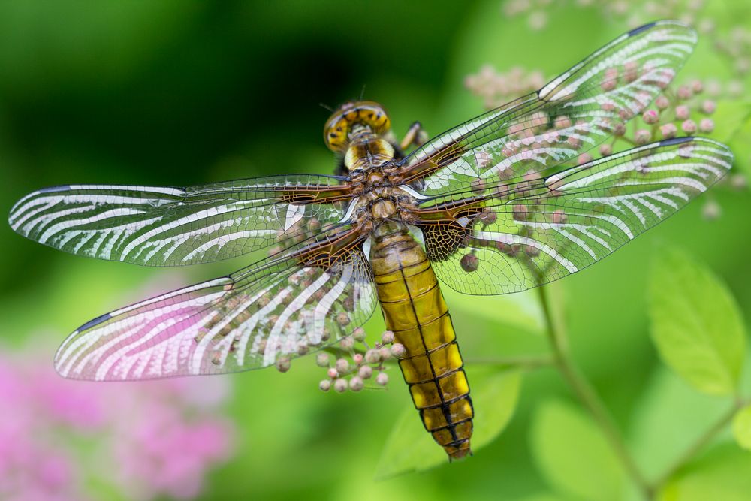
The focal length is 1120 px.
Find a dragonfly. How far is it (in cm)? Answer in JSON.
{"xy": [387, 230], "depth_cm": 12.3}
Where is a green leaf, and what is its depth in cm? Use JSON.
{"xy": [485, 424], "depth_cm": 12.2}
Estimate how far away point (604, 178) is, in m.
0.118
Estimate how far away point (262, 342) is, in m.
0.120
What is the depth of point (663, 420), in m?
0.151
